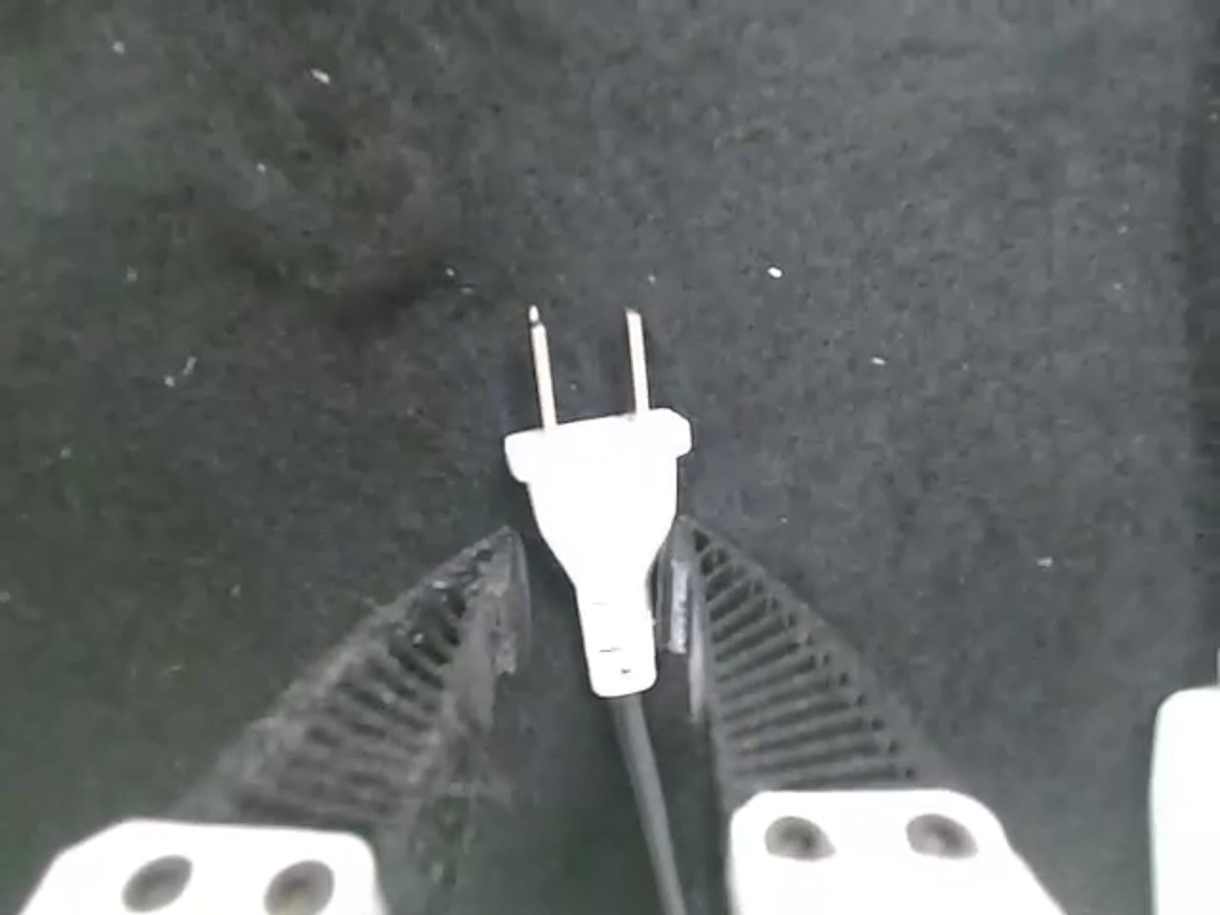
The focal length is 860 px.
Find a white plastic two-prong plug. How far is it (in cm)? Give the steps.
Location: (599, 475)
Opposite edges: (529, 490), (676, 512)
Span in pixels = sqrt((676 - 529)^2 + (512 - 490)^2) = 149 px
Actual span ≈ 2.0 cm
Depth = focal length * actual span / span in pixels = 860 * 2.0 / 149 = 11.5 cm
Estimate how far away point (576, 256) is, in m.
0.119
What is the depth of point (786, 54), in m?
0.118
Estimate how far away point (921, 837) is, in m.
0.077
